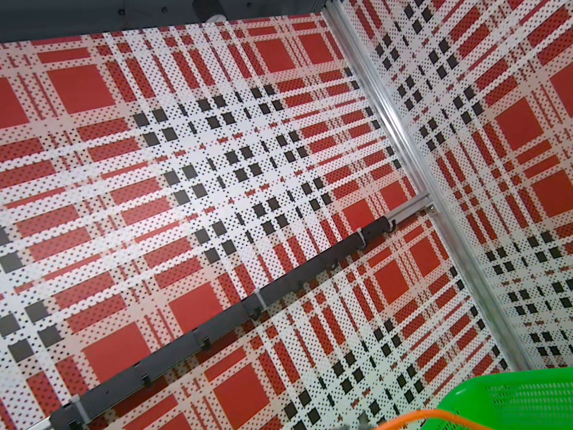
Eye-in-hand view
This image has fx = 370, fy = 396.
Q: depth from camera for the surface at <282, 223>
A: 706 millimeters
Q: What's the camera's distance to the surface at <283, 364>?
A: 637 millimeters
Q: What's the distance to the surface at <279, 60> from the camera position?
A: 825 millimeters
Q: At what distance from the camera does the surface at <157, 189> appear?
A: 647 millimeters
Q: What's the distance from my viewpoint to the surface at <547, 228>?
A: 651 millimeters
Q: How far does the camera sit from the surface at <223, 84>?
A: 755 millimeters
